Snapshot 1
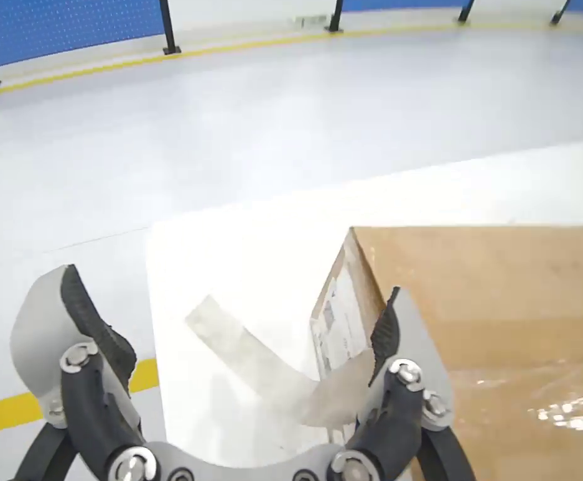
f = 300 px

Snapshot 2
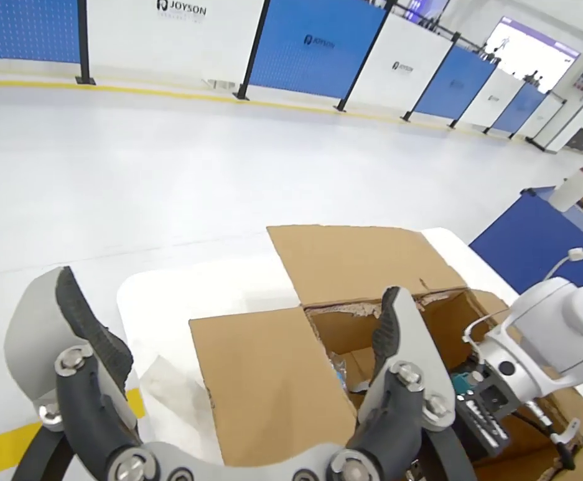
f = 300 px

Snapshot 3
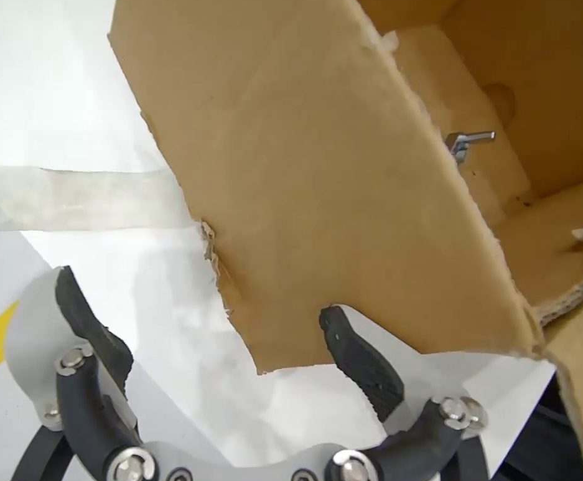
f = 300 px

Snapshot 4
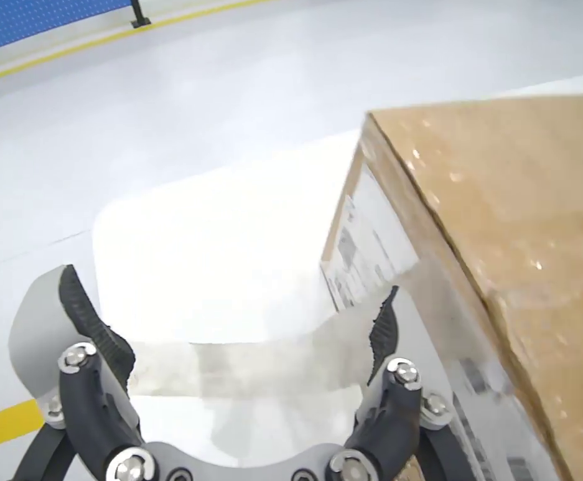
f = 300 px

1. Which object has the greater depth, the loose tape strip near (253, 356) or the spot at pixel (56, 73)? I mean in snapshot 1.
the spot at pixel (56, 73)
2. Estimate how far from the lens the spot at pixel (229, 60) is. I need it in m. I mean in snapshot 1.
around 2.30 meters
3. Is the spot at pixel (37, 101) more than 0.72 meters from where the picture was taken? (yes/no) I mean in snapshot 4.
yes
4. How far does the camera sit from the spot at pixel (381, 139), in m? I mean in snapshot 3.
around 0.10 meters
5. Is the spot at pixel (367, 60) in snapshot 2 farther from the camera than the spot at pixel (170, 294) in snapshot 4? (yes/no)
yes
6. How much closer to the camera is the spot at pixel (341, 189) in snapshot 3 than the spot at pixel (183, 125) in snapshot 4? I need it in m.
1.38 meters
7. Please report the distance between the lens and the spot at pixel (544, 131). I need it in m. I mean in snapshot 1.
around 2.04 meters
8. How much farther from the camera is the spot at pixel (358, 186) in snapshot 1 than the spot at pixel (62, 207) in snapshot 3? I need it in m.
0.33 meters
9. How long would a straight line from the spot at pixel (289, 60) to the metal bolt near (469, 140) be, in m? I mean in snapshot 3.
around 0.27 meters
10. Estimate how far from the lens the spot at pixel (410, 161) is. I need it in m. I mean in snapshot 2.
around 3.46 meters
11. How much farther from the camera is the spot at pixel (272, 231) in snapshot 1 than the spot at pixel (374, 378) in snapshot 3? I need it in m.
0.34 meters
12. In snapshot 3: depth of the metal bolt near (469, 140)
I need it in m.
around 0.32 meters
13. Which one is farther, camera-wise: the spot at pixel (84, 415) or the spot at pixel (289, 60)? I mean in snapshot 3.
the spot at pixel (289, 60)
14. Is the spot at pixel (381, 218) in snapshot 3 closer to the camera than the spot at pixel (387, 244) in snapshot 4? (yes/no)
yes
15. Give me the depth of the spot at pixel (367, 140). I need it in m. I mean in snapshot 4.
around 0.19 meters
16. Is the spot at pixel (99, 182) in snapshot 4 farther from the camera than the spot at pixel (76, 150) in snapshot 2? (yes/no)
no
